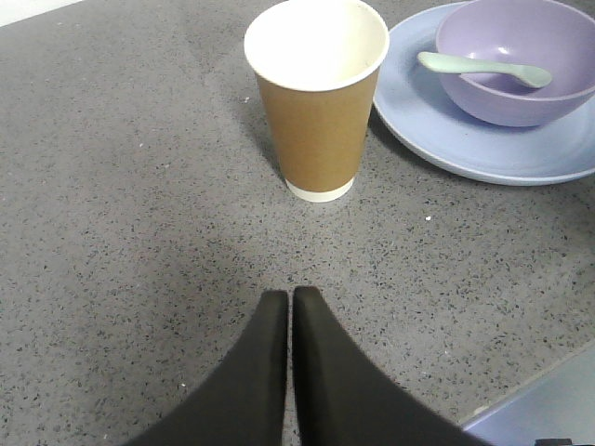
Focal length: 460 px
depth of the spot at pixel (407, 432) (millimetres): 60
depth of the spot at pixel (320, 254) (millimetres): 333
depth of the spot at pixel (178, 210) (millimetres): 369
